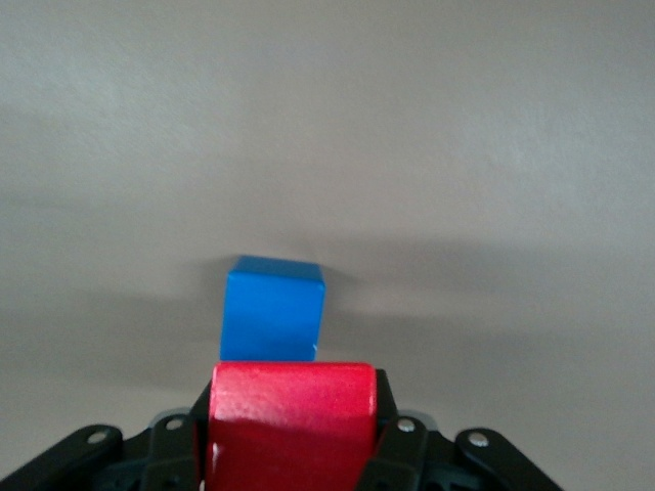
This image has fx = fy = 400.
* **depth at point (517, 328) (cm):** 27
* **point (335, 225) depth value (cm):** 25
* **front-most of point (380, 397), point (484, 63):** point (380, 397)
* **distance from camera to point (173, 52) (cm):** 22
* **point (345, 470) depth estimate (cm):** 12
